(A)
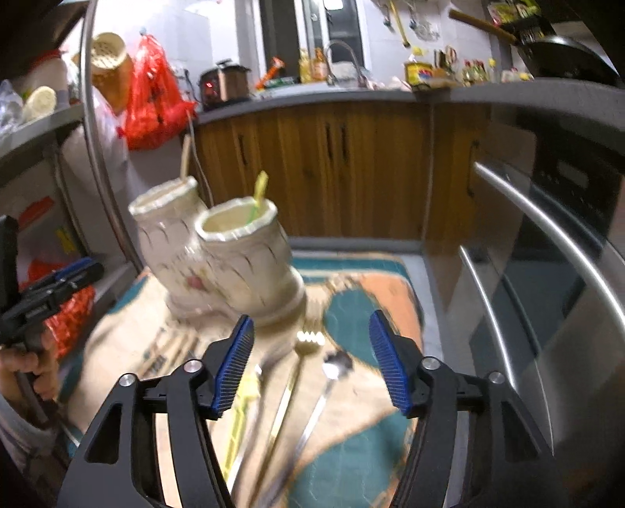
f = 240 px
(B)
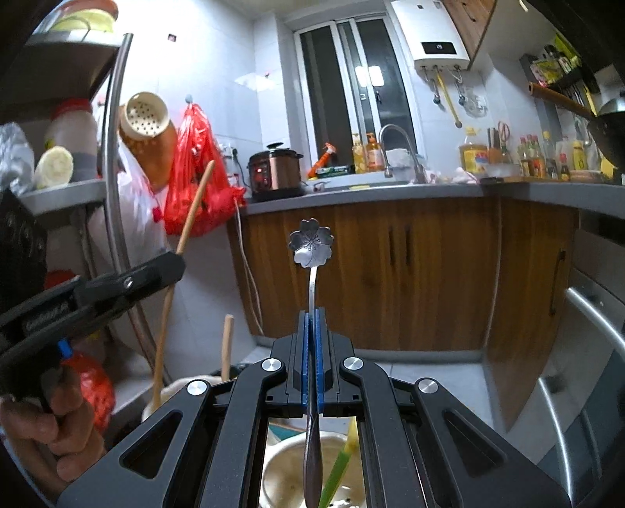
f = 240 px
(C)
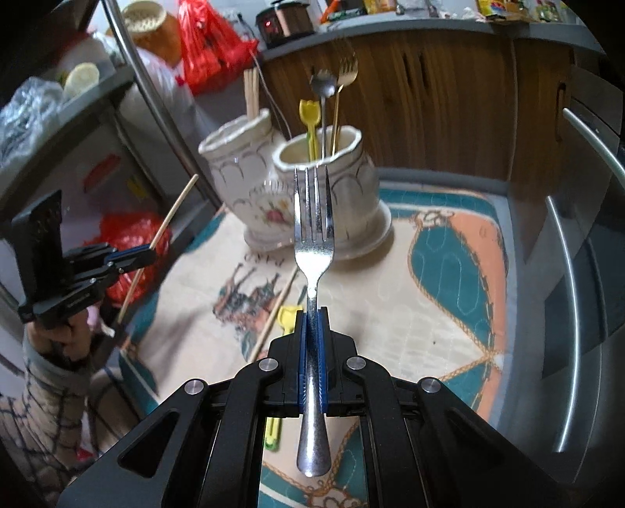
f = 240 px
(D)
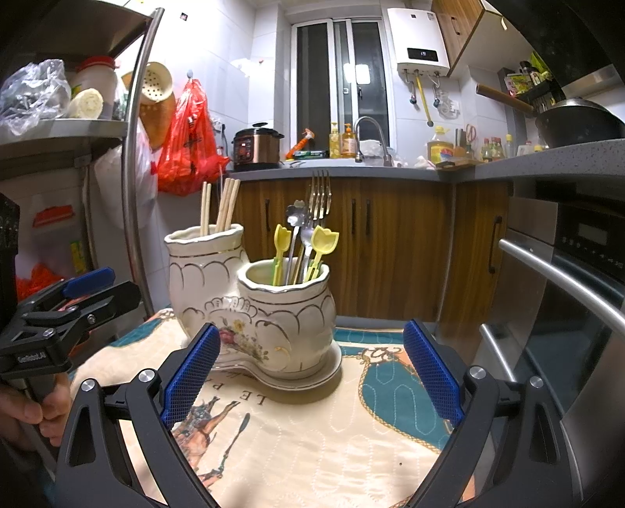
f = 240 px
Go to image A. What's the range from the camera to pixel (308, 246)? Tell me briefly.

About 127.4 centimeters from the camera.

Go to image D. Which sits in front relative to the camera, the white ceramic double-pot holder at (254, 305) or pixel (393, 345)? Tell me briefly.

The white ceramic double-pot holder at (254, 305), I think.

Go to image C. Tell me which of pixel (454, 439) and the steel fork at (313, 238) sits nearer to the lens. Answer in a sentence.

Pixel (454, 439) is closer.

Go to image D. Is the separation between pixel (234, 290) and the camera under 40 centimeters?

Yep.

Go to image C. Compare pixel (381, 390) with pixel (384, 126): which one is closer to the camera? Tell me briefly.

Pixel (381, 390), by the look of it.

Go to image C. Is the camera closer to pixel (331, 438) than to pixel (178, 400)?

Nope.

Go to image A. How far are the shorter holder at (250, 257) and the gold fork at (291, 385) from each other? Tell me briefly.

Around 12.1 centimeters, point to point.

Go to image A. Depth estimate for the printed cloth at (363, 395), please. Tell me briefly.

Close to 17.9 centimeters.

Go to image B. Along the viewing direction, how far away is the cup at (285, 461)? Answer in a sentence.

It's about 12.2 centimeters away.

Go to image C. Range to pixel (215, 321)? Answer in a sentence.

Pixel (215, 321) sits about 25.5 centimeters away.

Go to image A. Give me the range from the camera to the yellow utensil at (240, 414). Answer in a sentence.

That's 16.9 centimeters.

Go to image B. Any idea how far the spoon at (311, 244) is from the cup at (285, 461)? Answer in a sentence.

My estimate is 15.1 centimeters.

